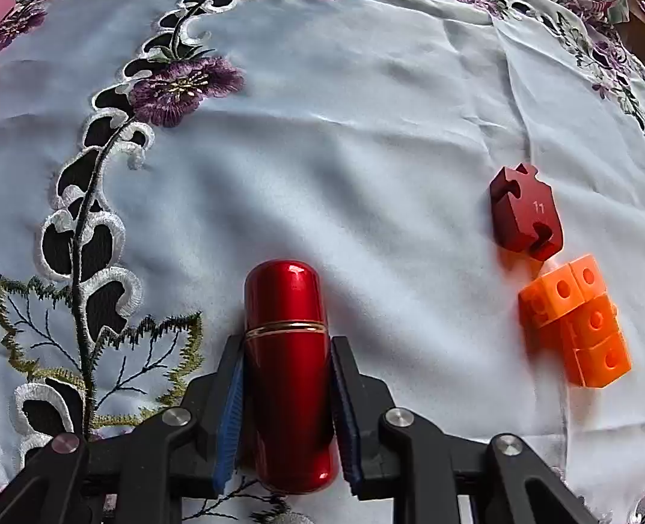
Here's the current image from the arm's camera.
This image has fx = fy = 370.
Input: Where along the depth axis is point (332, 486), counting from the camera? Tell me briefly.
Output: Depth: 108 mm.
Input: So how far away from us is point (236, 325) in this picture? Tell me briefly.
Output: That's 125 mm.
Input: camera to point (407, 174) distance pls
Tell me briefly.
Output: Close to 164 mm.
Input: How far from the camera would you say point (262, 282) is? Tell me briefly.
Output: 112 mm from the camera.
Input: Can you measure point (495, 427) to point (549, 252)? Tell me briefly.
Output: I'd say 86 mm.
